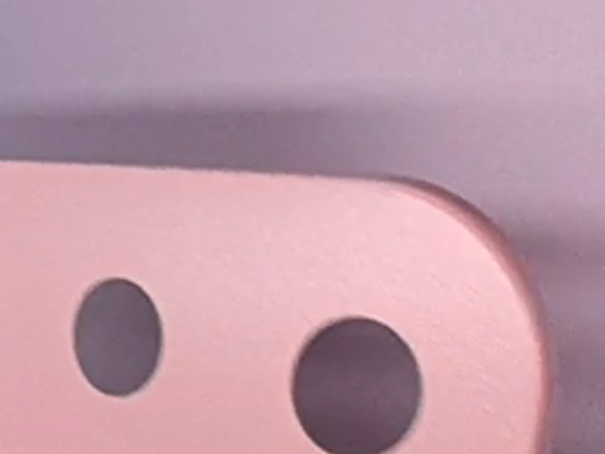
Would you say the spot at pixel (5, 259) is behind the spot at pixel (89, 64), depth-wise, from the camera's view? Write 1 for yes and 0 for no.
0
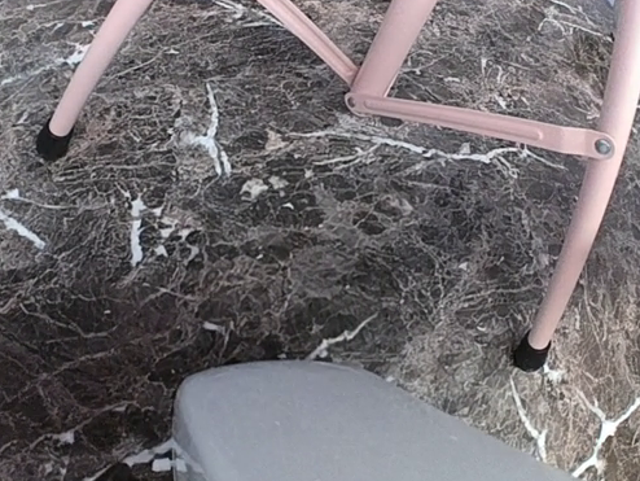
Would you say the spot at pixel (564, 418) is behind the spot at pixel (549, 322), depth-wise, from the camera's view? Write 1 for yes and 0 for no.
1
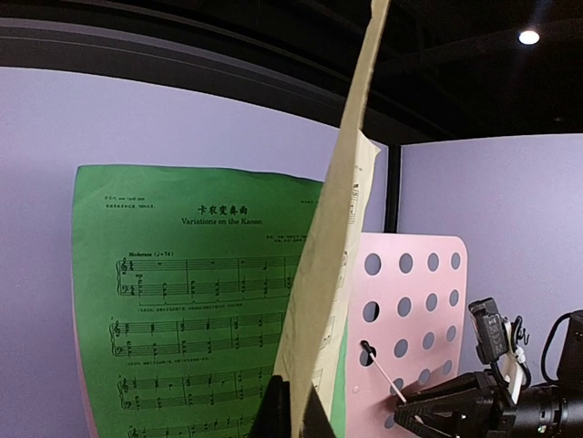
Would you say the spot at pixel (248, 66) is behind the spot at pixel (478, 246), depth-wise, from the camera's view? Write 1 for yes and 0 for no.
1
